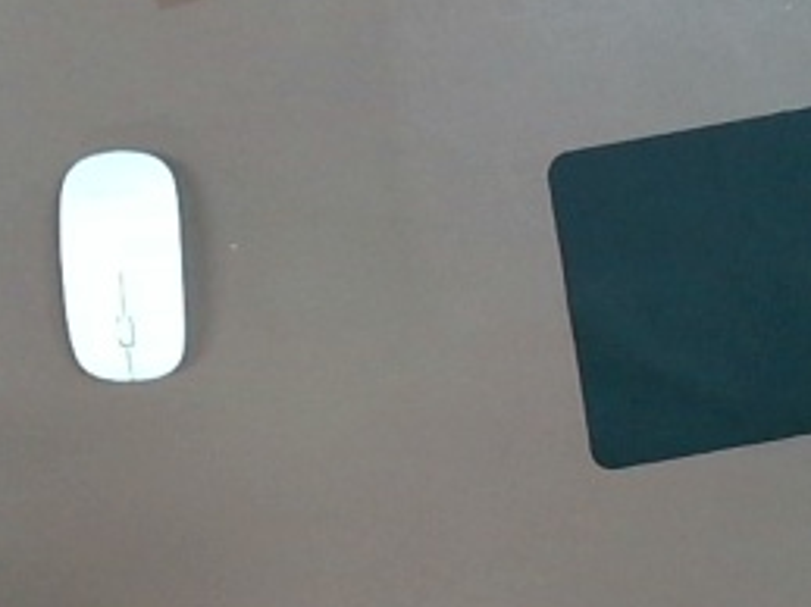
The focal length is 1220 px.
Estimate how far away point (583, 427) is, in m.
0.617
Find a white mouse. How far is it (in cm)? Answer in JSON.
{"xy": [120, 198], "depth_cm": 59.3}
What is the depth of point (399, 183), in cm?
60.2
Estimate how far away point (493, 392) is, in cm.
61.5
